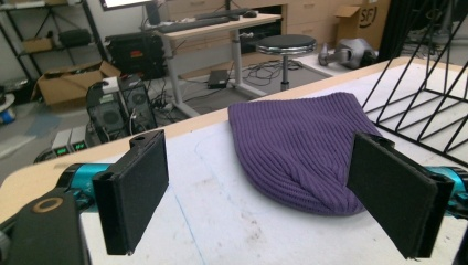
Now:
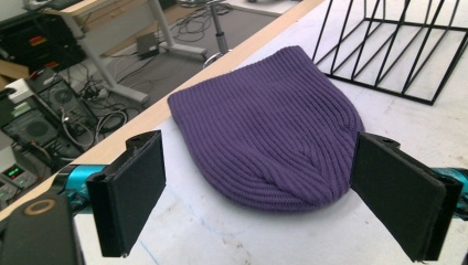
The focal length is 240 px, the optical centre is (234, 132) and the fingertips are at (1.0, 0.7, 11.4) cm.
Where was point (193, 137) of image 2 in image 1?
[241, 135]
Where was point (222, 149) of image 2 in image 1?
[262, 148]
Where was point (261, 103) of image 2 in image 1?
[305, 126]
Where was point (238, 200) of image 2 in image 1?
[264, 187]
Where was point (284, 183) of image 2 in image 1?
[307, 183]
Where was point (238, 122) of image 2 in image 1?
[282, 134]
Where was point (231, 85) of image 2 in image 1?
[284, 109]
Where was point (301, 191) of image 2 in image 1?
[320, 193]
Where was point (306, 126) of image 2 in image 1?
[340, 151]
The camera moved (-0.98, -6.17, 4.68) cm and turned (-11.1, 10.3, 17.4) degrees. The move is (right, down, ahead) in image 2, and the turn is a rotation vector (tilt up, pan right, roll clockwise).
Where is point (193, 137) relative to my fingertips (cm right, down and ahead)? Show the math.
Match in image 1: (241, 135)
Lens distortion: small
Without the rotation = (241, 135) rotated by (11.1, -10.3, -17.4) degrees = (191, 93)
Parallax in y = 93 − 137 = -44 px
Pixels from centre = 93 − 132 = -39 px
Depth = (focal length × move down − pixels from centre × move ahead) / parallax = (240 × (-6.17) − (-39) × 4.68) / (-44) = (-1480.8 − (-182.52)) / (-44) = -1298.28 / (-44) = 29.5 cm
Right of the camera = (x − centre x) × depth / focal length = (193 − 234) × 29.5 / 240 = -5.0 cm
Down from the camera = (y − centre y) × depth / focal length = (137 − 132) × 29.5 / 240 = 0.6 cm
Offset = (right, down, depth) − fingertips = (-5.0, 0.6, 29.5) − (1.0, 0.7, 11.4) = (-6.0, -0.1, 18.1) cm
Would closing now pinch that exact spot? no
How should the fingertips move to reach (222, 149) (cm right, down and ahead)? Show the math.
Match in image 1: (262, 148)
Lens distortion: small
Without the rotation = (262, 148) rotated by (11.1, -10.3, -17.4) degrees = (216, 99)
Parallax in y = 99 − 149 = -50 px
Pixels from centre = 99 − 132 = -33 px
Depth = (focal length × move down − pixels from centre × move ahead) / parallax = (240 × (-6.17) − (-33) × 4.68) / (-50) = (-1480.8 − (-154.44)) / (-50) = -1326.36 / (-50) = 26.5 cm
Right of the camera = (x − centre x) × depth / focal length = (222 − 234) × 26.5 / 240 = -1.3 cm
Down from the camera = (y − centre y) × depth / focal length = (149 − 132) × 26.5 / 240 = 1.9 cm
Offset = (right, down, depth) − fingertips = (-1.3, 1.9, 26.5) − (1.0, 0.7, 11.4) = (-2.3, 1.2, 15.1) cm
Would closing now pinch that exact spot? no
